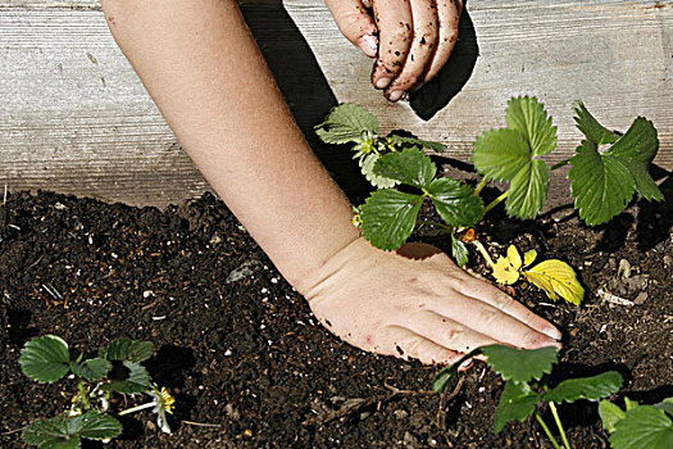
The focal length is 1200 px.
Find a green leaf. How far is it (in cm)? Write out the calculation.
Position in the image: (614, 173)
Edge pixels: (580, 216), (655, 128)
Apparent size = √((655 − 580)² + (216 − 128)²) = 116 px
Real size ≈ 6.5 cm
Distance = focal length × real size ÷ apparent size = 1200 × 6.5 ÷ 116 = 67.2 cm
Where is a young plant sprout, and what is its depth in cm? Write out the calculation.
Position in the image: (492, 160)
Edge pixels: (323, 140), (649, 163)
Apparent size = √((649 − 323)² + (163 − 140)²) = 327 px
Real size ≈ 18.6 cm
Distance = focal length × real size ÷ apparent size = 1200 × 18.6 ÷ 327 = 68.3 cm
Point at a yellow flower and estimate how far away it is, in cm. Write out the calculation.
Position in the image: (162, 407)
Edge pixels: (162, 386), (166, 432)
Apparent size = √((166 − 162)² + (432 − 386)²) = 46 px
Real size ≈ 2.6 cm
Distance = focal length × real size ÷ apparent size = 1200 × 2.6 ÷ 46 = 67.8 cm
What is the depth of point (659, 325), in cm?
73.5
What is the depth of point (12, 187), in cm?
82.4
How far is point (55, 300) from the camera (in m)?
0.747
